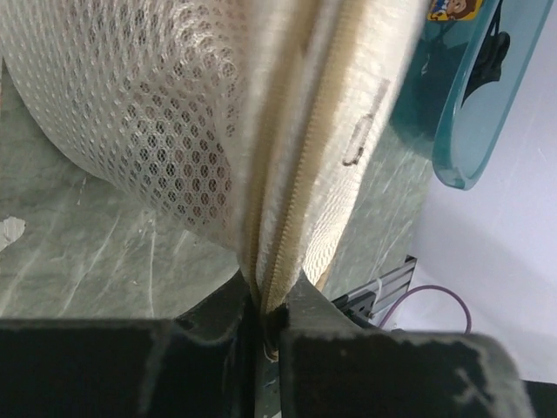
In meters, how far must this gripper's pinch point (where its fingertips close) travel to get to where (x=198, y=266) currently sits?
0.129

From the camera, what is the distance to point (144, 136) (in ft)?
0.392

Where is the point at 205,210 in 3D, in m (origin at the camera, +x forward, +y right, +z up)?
(0.118, -0.022, 0.000)

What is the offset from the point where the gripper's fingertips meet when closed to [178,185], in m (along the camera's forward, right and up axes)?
(-0.030, -0.030, 0.026)

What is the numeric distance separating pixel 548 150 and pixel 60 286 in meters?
0.651

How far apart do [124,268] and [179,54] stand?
0.495ft

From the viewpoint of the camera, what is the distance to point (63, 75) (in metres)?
0.129

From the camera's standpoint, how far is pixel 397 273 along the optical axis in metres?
0.645

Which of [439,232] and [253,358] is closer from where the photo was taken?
[253,358]

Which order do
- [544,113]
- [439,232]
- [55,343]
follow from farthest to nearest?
[439,232], [544,113], [55,343]

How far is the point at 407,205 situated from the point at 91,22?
1.734 feet

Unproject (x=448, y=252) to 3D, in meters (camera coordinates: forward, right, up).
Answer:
(0.657, 0.304, -0.077)

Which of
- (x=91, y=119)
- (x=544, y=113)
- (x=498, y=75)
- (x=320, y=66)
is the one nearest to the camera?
(x=320, y=66)

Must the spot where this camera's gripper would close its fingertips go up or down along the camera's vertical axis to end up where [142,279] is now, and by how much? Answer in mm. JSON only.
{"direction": "down", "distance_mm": 24}

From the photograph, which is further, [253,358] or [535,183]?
[535,183]

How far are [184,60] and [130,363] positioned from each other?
0.299 feet

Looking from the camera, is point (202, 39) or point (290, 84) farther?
point (202, 39)

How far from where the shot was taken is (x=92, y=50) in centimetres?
11.8

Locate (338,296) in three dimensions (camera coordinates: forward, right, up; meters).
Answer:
(0.475, 0.076, -0.111)

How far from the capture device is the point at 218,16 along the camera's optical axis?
10.0cm

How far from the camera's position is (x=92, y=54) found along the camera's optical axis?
0.119 meters

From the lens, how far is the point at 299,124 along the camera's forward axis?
0.074m

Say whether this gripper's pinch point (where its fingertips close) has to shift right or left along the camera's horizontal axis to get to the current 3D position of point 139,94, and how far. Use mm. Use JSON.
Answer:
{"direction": "left", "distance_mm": 41}

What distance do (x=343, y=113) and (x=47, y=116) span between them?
0.128m

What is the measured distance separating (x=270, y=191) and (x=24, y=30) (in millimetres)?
114

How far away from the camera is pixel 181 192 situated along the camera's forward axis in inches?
4.71

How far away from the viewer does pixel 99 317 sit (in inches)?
8.50
